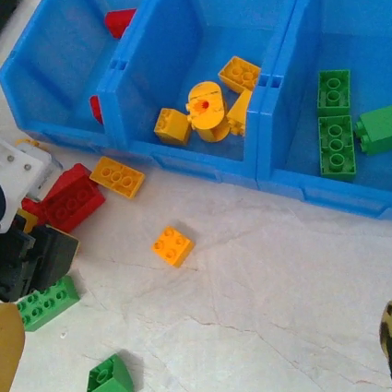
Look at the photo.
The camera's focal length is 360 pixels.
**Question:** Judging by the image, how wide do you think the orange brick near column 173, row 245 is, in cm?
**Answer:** 3.5 centimeters, roughly.

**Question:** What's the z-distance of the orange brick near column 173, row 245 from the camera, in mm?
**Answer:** It's roughly 369 millimeters from the lens.

